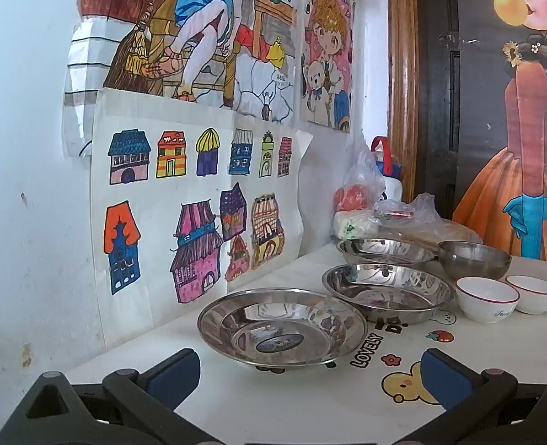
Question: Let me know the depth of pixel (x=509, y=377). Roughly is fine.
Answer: It's 7 cm away.

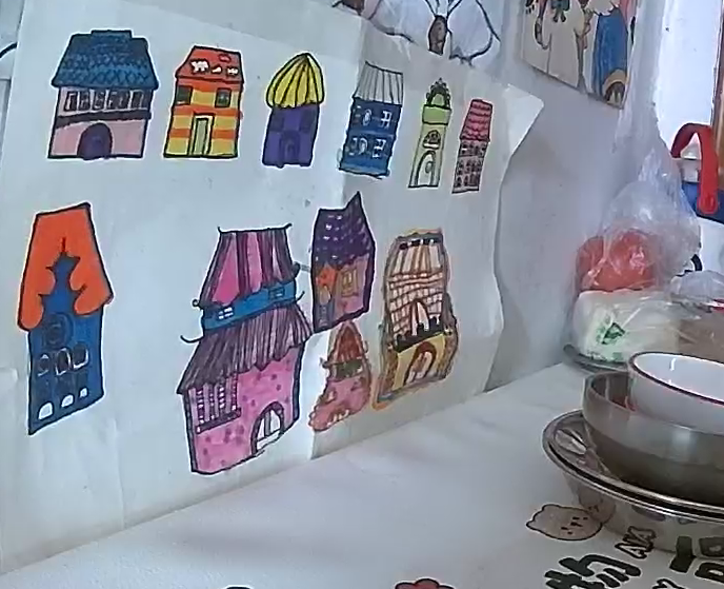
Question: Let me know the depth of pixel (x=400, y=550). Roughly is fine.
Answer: It's 32 cm away.

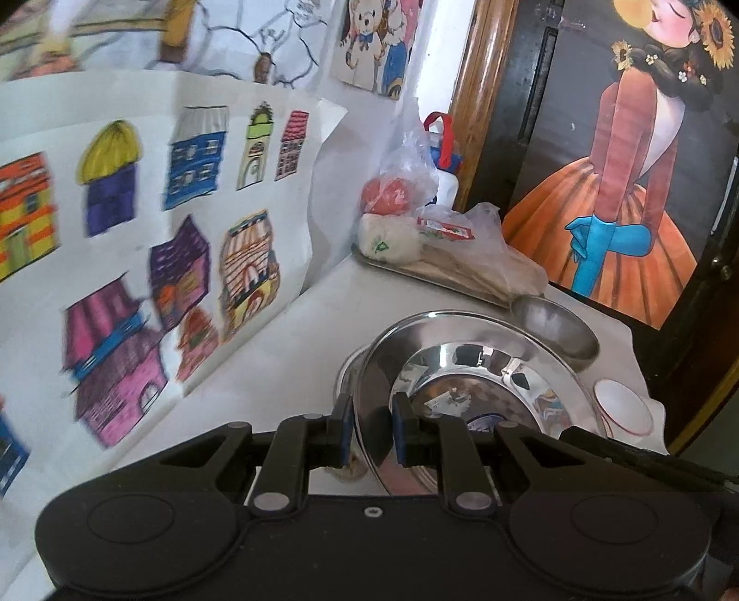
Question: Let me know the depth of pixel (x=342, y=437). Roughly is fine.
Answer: It's 10 cm away.

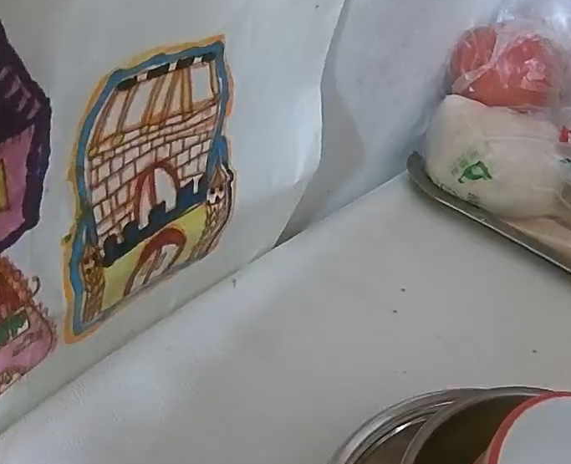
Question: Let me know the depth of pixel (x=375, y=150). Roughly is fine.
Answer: It's 40 cm away.

